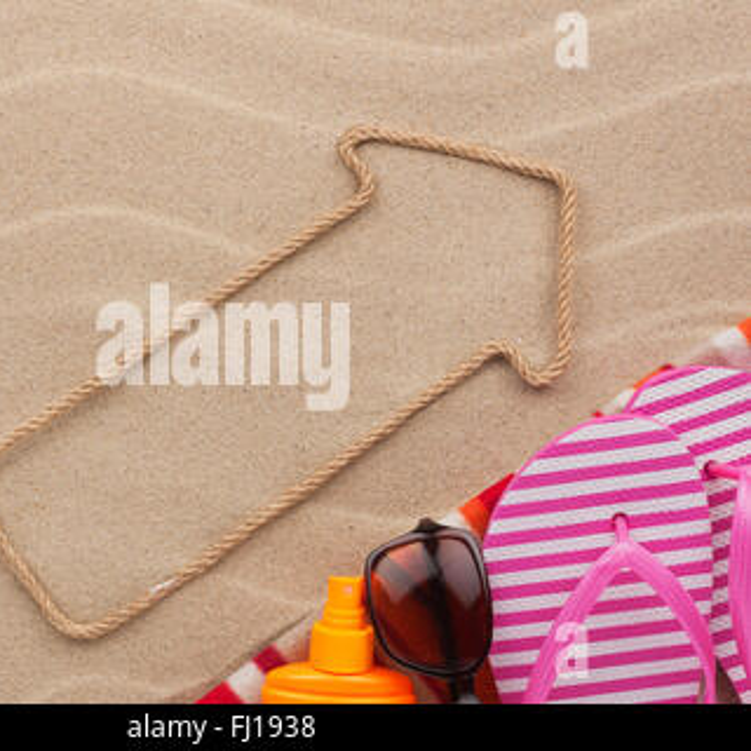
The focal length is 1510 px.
Q1. How far should the jaws open to grab the pink flip flop at [604, 571], in cm?
A1. 9.9

Q2. Do you know how wide the flip flop toe strap at [594, 592] is, in cm?
A2. 8.7

Q3. Estimate the sunscreen bottle at [339, 660]'s real width, not how big it looks in the image. [cm]
A3. 5.2

Q4. what is distance of the flip flop toe strap at [594, 592] to the camera
[cm]
A4. 64.6

